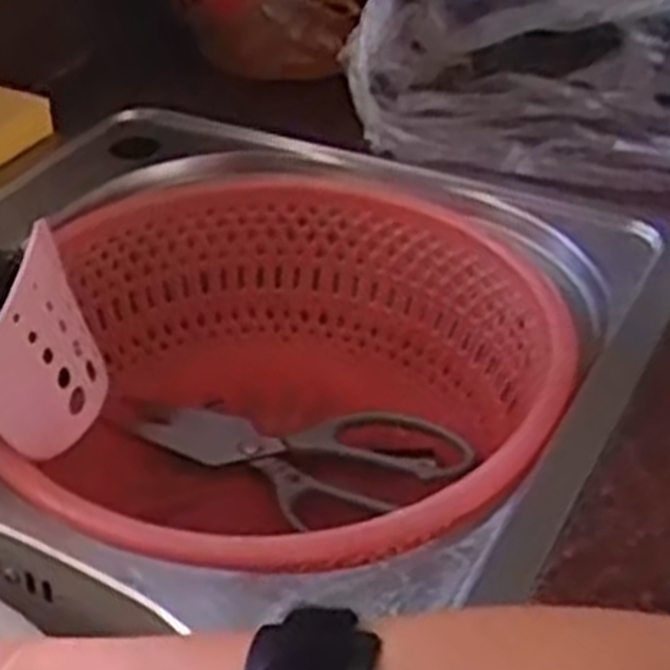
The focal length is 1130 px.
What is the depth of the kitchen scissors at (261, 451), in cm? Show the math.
Edges: (129, 432), (468, 443)
Actual span across the line of sight ≈ 19.0 cm
Apparent span = √((468 − 129)² + (443 − 432)²) = 339 px
Depth = focal length × actual span ÷ apparent span = 1130 × 19.0 ÷ 339 = 63.3 cm
